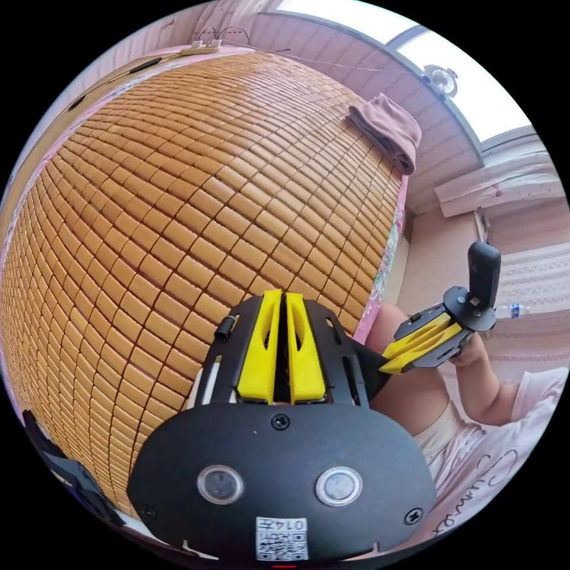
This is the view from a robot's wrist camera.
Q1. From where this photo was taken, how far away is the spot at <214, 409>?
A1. Roughly 4.8 centimeters.

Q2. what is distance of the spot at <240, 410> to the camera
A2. Its depth is about 4.9 centimeters.

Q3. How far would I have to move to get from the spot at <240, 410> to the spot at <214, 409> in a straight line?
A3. About 1.0 centimeters apart.

